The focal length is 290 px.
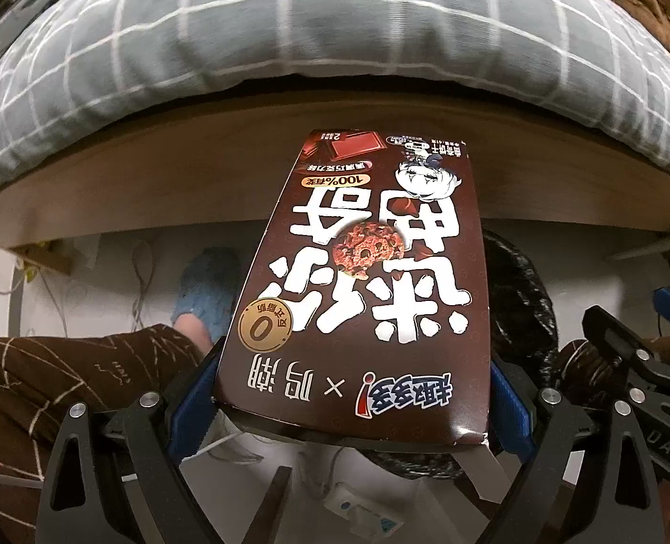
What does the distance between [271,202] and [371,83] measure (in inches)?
6.31

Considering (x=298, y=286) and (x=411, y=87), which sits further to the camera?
(x=411, y=87)

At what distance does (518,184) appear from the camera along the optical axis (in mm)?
236

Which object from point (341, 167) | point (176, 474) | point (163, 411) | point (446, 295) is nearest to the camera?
point (176, 474)

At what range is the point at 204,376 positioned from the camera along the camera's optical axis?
0.272 ft

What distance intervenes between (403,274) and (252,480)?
546 millimetres

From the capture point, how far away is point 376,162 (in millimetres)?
131

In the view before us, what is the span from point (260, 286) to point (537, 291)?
0.323 meters

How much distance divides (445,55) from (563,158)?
16.8cm

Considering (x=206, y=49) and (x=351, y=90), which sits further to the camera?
(x=351, y=90)

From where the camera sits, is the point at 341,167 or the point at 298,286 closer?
the point at 298,286

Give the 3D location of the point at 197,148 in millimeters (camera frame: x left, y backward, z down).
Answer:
(106, -190, -92)

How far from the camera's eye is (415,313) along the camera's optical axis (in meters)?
0.091

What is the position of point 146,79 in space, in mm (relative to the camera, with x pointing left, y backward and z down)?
(102, -105, -101)

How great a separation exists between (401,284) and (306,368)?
4.2cm

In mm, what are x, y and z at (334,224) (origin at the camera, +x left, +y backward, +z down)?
(0, -113, -18)

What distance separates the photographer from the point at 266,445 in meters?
0.474

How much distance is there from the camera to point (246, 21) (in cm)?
8.9

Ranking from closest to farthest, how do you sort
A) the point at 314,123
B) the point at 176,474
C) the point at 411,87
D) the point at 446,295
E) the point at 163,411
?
1. the point at 176,474
2. the point at 163,411
3. the point at 446,295
4. the point at 411,87
5. the point at 314,123

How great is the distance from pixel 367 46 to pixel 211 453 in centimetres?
63.5

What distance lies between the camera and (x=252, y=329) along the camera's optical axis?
0.306 feet

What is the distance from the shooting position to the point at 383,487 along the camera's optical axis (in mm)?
432

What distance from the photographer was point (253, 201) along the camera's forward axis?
277mm
